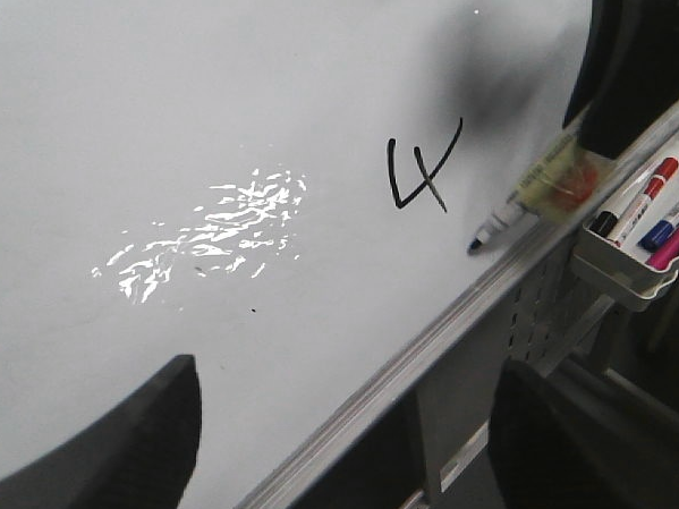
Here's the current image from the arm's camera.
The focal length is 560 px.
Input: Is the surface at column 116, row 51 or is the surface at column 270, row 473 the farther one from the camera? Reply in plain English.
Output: That would be the surface at column 270, row 473.
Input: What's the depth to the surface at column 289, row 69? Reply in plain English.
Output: It's 27.1 cm away.
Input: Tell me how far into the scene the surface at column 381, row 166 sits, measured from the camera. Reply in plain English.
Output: It's roughly 29.2 cm from the lens.
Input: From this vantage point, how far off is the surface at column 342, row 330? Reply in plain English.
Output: It's 28.8 cm away.
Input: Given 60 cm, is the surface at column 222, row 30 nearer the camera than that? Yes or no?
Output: yes
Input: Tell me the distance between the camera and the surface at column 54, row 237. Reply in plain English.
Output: Approximately 23.3 cm.
